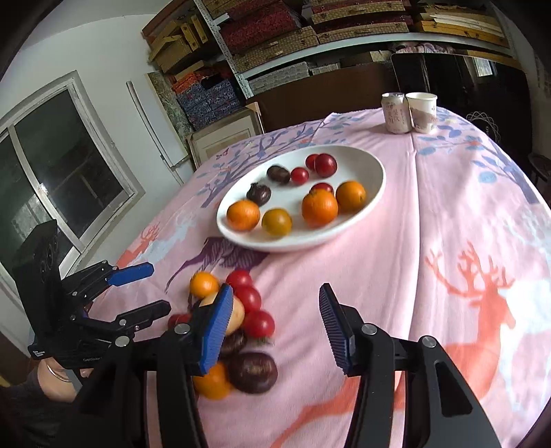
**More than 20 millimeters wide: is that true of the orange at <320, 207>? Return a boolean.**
true

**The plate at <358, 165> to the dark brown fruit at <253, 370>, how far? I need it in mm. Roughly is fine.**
312 millimeters

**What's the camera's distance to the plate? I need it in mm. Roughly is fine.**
309 millimeters

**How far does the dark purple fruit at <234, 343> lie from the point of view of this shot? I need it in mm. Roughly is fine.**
172 millimeters

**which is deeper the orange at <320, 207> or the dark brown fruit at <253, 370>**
the orange

